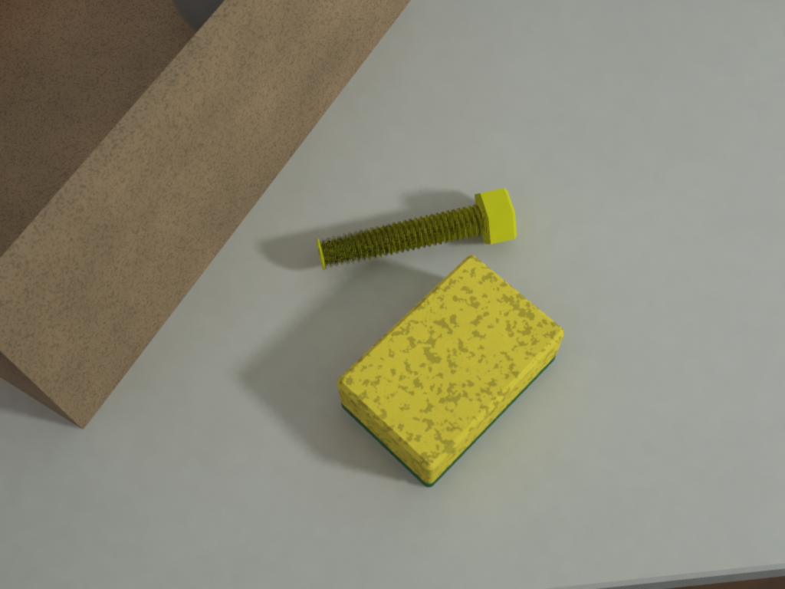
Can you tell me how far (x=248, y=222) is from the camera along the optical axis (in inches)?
18.41

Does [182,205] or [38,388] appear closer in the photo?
[38,388]

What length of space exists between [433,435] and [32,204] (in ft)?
0.787

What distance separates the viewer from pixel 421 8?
0.525 metres

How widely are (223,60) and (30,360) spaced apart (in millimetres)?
140

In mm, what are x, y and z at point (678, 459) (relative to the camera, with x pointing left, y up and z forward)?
(-127, -73, 412)

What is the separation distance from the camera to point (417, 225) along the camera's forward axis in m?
0.444

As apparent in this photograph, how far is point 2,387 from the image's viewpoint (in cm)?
43.2

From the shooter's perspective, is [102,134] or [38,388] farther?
[102,134]

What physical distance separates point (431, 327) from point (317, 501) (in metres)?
0.091

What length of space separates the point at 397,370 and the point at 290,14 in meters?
0.163

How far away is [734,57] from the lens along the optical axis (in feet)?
1.665

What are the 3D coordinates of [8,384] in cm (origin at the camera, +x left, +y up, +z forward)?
(17.8, -4.2, 43.2)

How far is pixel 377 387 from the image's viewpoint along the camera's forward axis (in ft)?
1.295

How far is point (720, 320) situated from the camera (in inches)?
17.35

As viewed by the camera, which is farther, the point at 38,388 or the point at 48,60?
the point at 48,60

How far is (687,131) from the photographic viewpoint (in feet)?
1.598
